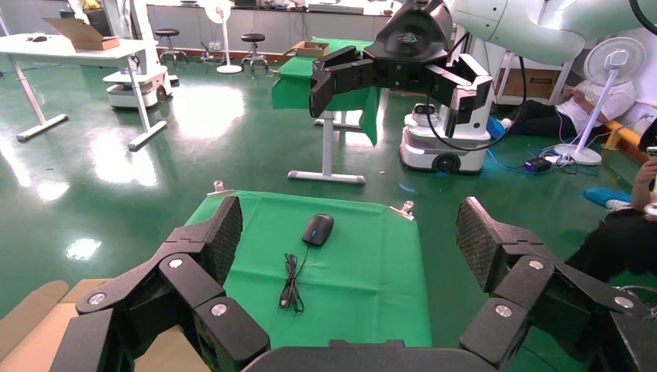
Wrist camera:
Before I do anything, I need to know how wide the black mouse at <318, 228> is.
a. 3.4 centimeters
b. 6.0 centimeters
b
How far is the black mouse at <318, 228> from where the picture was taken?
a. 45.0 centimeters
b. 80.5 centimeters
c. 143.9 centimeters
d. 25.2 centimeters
b
